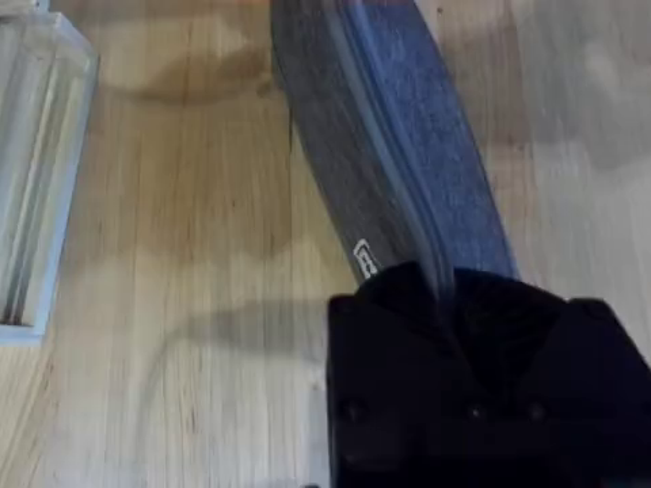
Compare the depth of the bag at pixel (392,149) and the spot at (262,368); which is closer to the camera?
Weighing the bag at pixel (392,149) against the spot at (262,368) for camera distance, the nearer is the bag at pixel (392,149).

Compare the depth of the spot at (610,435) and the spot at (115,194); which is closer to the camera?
Weighing the spot at (610,435) against the spot at (115,194) for camera distance, the nearer is the spot at (610,435).

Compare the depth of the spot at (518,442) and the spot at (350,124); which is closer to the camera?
Weighing the spot at (518,442) against the spot at (350,124) for camera distance, the nearer is the spot at (518,442).

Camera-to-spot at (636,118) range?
The depth of the spot at (636,118) is 280 mm.

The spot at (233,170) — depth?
In this image, the depth of the spot at (233,170) is roughly 293 mm.

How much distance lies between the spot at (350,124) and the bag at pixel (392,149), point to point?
The 3D distance between the spot at (350,124) and the bag at pixel (392,149) comes to 23 mm.

